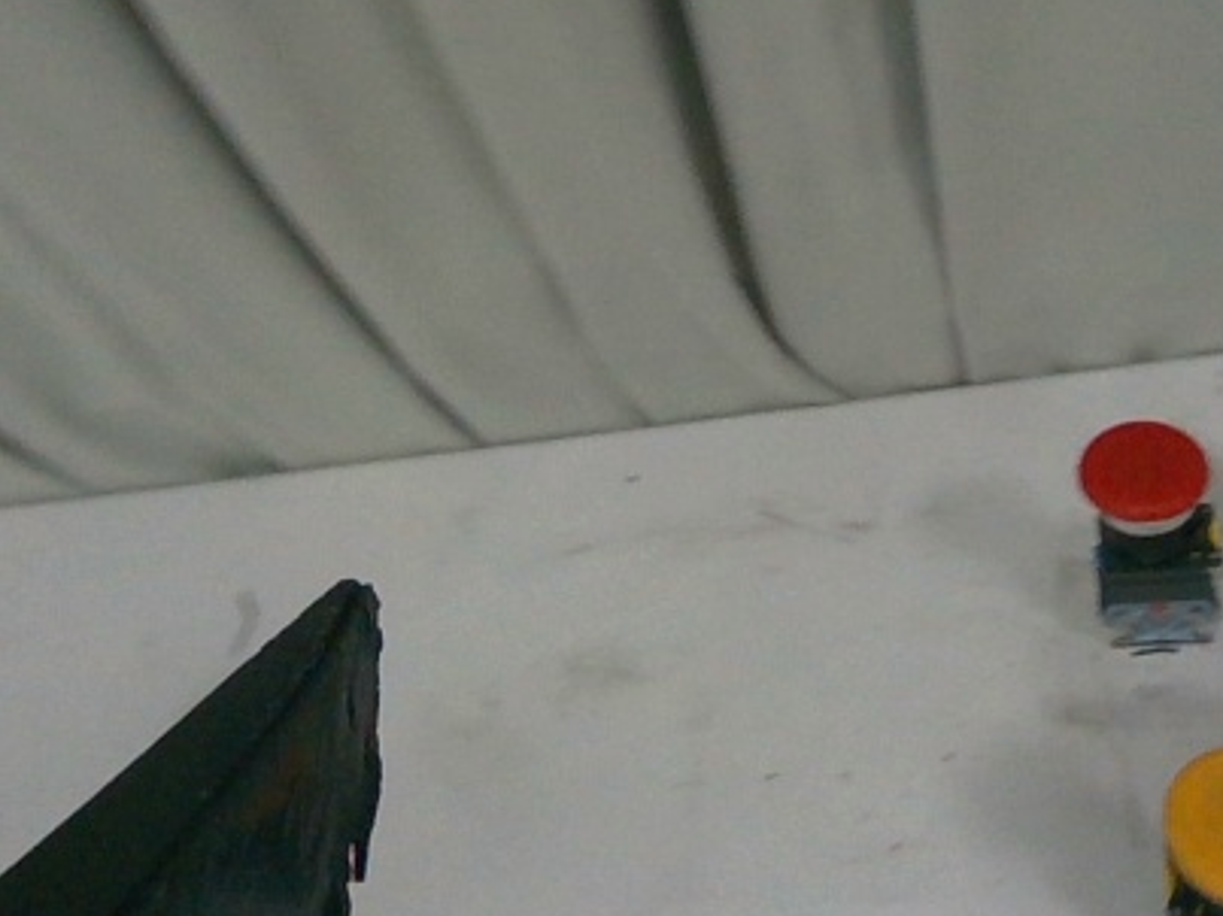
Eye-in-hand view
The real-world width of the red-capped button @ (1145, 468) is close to 3.7 centimeters.
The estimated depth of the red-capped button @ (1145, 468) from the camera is 35.8 centimeters.
